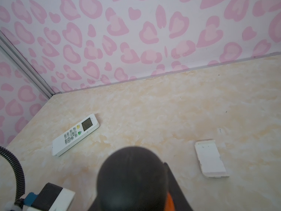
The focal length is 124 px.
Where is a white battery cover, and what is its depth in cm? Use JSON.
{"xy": [210, 158], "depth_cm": 21.2}
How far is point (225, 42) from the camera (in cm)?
36.8
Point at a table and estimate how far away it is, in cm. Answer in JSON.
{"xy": [173, 108], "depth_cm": 31.6}
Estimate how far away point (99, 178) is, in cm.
6.7
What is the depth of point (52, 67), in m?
0.55
